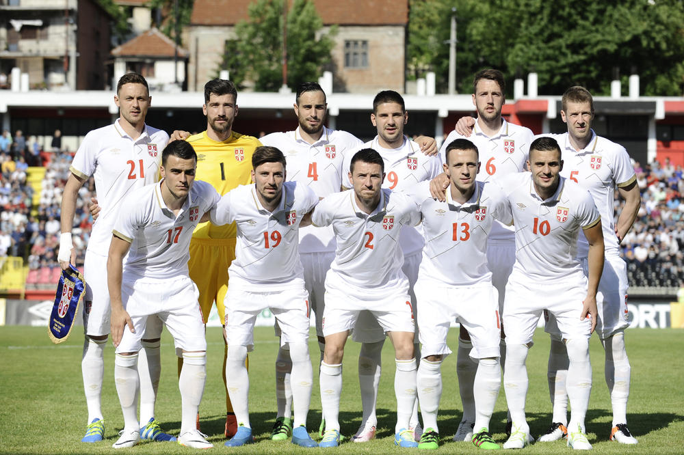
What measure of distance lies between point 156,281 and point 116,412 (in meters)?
4.37

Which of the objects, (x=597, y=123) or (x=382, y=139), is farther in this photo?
(x=597, y=123)

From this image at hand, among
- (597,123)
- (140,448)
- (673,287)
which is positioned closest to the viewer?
(140,448)

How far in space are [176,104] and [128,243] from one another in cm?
5307

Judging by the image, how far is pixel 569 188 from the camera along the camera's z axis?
13711mm

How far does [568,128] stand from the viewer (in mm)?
15234

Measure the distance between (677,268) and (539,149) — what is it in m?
32.1

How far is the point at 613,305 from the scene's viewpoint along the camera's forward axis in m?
14.6

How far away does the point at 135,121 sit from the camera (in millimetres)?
14836

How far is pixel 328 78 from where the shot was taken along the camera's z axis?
67.8 metres

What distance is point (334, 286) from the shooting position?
1413 centimetres

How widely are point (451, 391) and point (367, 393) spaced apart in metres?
7.23

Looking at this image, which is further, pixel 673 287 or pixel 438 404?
pixel 673 287

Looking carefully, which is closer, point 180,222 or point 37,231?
point 180,222

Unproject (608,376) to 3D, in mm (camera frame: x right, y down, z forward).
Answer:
(2365, 1327, 14820)

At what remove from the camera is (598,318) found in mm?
14586

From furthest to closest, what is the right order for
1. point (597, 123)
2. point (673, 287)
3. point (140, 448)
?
point (597, 123) > point (673, 287) > point (140, 448)

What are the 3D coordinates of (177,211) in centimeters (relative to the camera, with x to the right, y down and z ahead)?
(-134, -13, 1365)

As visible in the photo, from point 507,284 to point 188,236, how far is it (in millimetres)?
2787

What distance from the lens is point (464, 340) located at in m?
15.4

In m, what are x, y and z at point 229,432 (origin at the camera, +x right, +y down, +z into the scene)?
(-1.01, 1.85, 14.99)

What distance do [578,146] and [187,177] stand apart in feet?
12.3

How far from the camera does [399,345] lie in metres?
13.9
